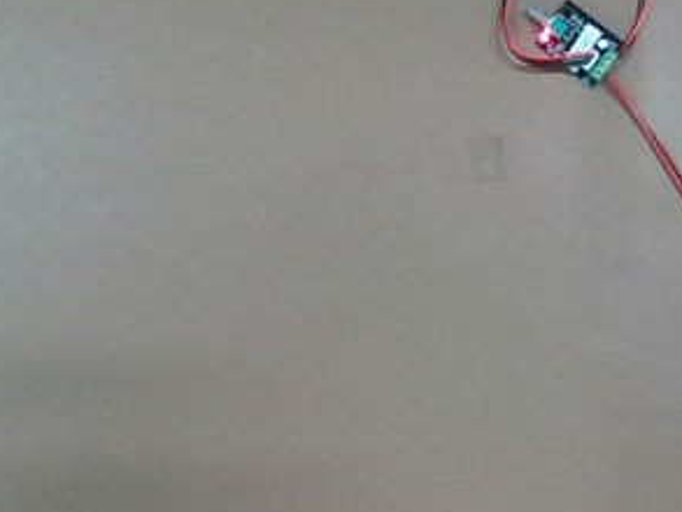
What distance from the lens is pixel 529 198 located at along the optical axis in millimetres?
593

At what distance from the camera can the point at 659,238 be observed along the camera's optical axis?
585mm

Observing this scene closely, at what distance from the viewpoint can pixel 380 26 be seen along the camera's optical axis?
60.0 cm

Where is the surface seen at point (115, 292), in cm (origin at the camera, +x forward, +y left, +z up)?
(61.9, 14.8, -2.5)

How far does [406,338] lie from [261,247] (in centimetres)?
11.3

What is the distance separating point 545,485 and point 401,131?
0.843ft

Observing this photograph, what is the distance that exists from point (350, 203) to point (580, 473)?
24.0 cm

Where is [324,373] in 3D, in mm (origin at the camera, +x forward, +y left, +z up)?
(608, 10, -80)

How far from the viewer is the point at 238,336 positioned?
0.612 metres

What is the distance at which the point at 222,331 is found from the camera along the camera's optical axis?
0.613 meters

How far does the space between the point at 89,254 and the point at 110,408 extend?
0.340 feet

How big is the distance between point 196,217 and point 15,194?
12.0 cm

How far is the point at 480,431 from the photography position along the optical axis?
0.599 meters

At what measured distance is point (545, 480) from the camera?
595 mm

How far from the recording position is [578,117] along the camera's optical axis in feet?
1.932

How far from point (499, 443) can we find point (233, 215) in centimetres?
23.4

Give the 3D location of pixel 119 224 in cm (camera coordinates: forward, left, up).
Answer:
(61.8, 14.4, 1.9)

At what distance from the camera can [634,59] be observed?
1.919ft
